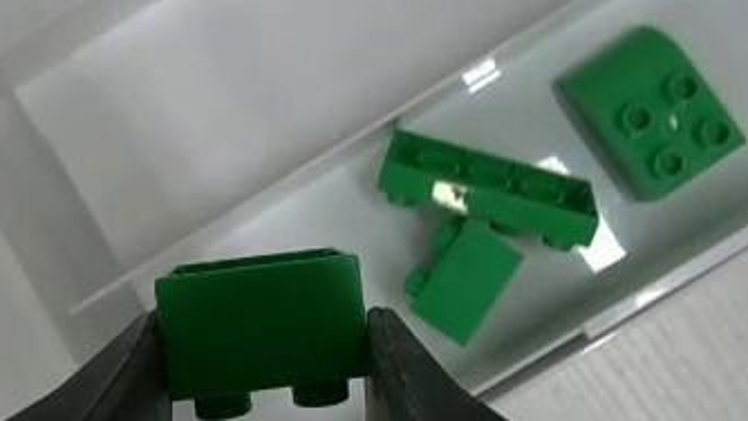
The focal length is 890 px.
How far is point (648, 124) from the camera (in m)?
0.258
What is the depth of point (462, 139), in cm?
28.6
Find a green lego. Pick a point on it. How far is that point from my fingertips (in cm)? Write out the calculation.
Where the fingertips would meet: pixel (271, 331), depth ≈ 14.9 cm
Green lego: pixel (639, 99), depth ≈ 26.2 cm
Forward = object depth - fingertip depth = 26.2 - 14.9 = 11.3 cm
Right of the fingertips ≈ 10.5 cm
Down from the fingertips ≈ -5.4 cm
Distance = √(forward² + right² + down²) = √(11.3² + 10.5² + (-5.4)²) = 16.3 cm
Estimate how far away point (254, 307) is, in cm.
13.5
